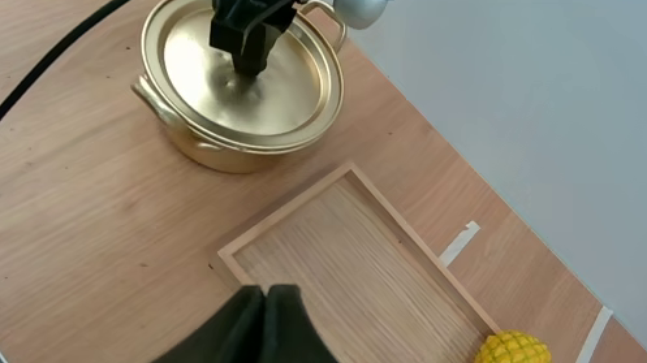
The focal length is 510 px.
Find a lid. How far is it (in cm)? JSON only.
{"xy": [277, 111], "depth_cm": 40.4}
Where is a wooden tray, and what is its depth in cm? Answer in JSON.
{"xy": [396, 319], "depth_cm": 42.0}
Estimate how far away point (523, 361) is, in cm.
37.9
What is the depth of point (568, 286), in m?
0.530
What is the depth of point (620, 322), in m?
0.532
